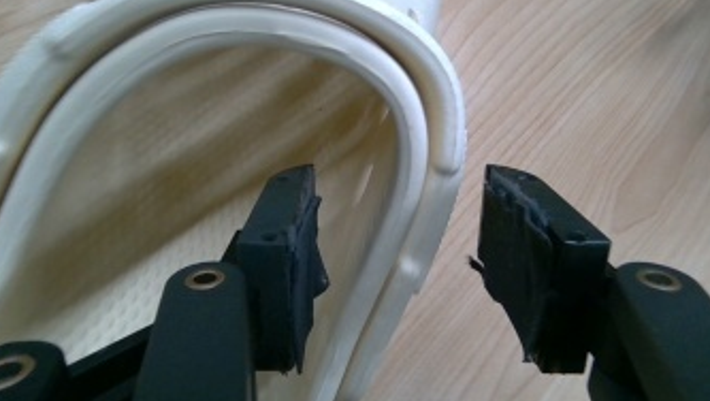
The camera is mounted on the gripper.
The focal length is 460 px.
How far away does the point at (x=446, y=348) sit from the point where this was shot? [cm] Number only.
17.4
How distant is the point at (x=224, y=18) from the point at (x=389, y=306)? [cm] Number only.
8.1
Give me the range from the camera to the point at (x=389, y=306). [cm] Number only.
12.3
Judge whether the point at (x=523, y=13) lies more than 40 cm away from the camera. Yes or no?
No.
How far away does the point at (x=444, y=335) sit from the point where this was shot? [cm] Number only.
17.5
